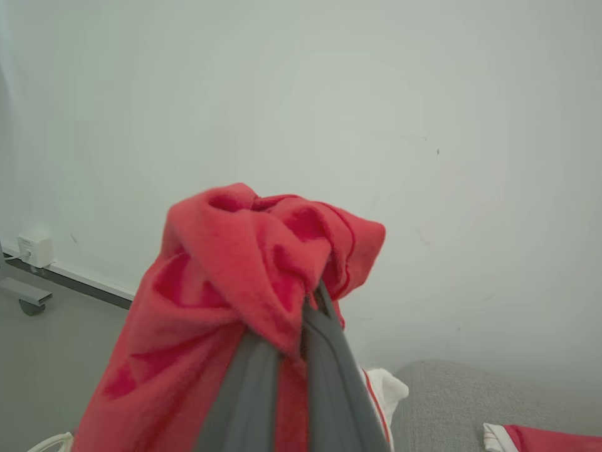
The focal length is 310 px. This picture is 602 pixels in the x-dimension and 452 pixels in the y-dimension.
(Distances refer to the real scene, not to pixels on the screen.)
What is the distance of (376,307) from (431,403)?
31.3 cm

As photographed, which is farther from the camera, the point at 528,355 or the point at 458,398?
the point at 528,355

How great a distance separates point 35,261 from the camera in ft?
2.897

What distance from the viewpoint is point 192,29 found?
0.611 m

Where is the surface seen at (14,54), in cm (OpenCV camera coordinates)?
(-71.3, -42.9, 74.7)

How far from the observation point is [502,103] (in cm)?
50.0

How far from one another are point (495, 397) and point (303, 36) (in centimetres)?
62.5

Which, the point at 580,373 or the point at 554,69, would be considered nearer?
the point at 554,69

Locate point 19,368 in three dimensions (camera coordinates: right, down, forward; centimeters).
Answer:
(-65.0, 32.6, 64.9)

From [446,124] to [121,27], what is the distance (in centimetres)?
67.8

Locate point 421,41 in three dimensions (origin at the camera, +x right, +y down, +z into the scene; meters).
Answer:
(0.194, -0.297, 0.510)

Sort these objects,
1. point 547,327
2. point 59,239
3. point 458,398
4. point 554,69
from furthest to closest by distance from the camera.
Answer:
point 59,239 → point 547,327 → point 554,69 → point 458,398

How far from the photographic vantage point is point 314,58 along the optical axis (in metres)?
0.565

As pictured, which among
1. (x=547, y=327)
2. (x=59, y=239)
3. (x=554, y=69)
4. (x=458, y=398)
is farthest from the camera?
(x=59, y=239)

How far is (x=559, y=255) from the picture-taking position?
53.1 cm

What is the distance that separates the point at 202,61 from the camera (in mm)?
622

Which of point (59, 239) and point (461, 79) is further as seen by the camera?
point (59, 239)

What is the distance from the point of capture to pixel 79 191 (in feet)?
2.672

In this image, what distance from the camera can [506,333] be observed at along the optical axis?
0.597m

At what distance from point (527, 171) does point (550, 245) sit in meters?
0.143

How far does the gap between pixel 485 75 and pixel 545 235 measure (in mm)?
292

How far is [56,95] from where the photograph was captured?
0.747 meters

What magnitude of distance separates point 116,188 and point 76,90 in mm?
238
